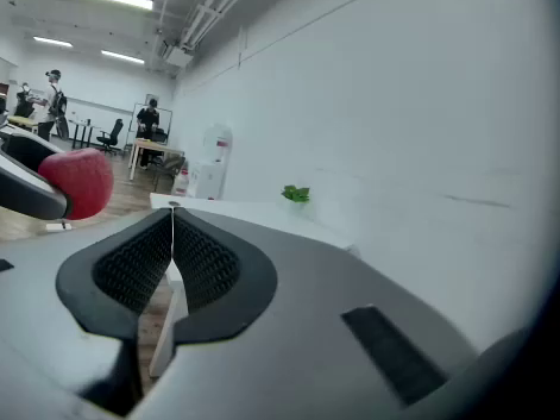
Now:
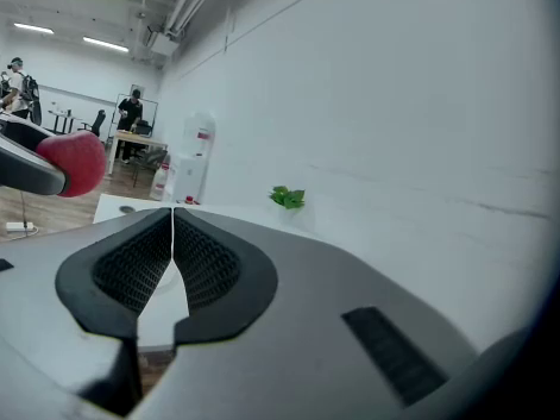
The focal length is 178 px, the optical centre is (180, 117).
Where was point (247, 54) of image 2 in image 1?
[260, 70]
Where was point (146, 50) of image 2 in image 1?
[161, 62]
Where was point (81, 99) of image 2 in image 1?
[99, 108]
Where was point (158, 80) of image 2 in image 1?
[172, 89]
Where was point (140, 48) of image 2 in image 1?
[156, 59]
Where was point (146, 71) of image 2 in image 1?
[161, 81]
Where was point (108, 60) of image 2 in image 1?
[124, 70]
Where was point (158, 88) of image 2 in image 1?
[172, 97]
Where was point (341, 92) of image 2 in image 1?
[338, 108]
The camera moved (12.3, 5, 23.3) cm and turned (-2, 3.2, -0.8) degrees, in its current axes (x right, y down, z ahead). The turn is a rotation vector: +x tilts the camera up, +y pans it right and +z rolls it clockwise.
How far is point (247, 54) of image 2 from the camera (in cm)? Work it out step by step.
Match in image 1: (260, 70)
Lens distortion: too large to triangulate
Depth ≈ 157.1 cm
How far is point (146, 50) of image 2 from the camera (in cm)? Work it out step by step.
Match in image 1: (161, 62)
Lens distortion: small
Corrected for the turn = (161, 62) rotated by (2, -3.2, 0.8) degrees = (151, 54)
Parallax in x = 151 − 146 = 5 px, too small to triangulate
Depth ≈ 499.3 cm
